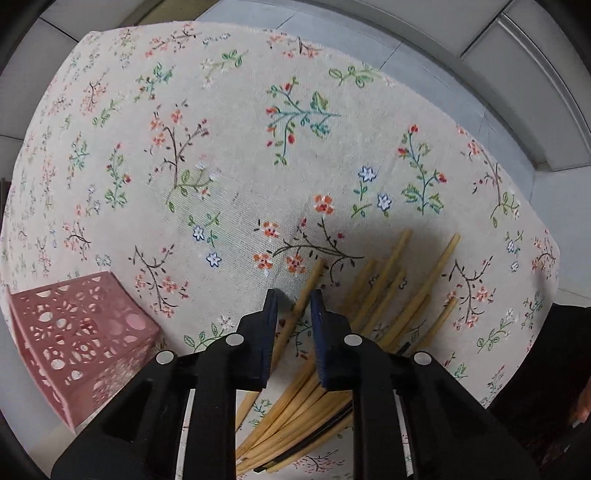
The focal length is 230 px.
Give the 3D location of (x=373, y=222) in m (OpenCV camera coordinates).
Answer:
(0.042, -0.010, 0.119)

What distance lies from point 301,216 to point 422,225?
0.229 ft

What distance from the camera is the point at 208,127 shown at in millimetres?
120

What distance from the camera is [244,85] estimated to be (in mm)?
116

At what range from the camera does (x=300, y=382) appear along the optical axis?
0.127 m

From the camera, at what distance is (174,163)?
124mm

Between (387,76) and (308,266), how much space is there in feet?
0.437

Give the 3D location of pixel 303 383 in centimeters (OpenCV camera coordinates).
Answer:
(0.5, 9.3, 12.8)

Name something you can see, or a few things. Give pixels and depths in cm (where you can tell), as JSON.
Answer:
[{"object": "pink holder", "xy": [79, 339]}, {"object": "flowered cloth", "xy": [229, 147], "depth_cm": 12.1}]

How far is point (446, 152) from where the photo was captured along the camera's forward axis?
110 millimetres

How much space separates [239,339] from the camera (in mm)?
77

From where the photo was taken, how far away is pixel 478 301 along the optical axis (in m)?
0.116

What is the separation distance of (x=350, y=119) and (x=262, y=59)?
0.243 feet

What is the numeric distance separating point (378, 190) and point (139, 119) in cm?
17.6

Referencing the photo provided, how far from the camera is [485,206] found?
0.110 metres
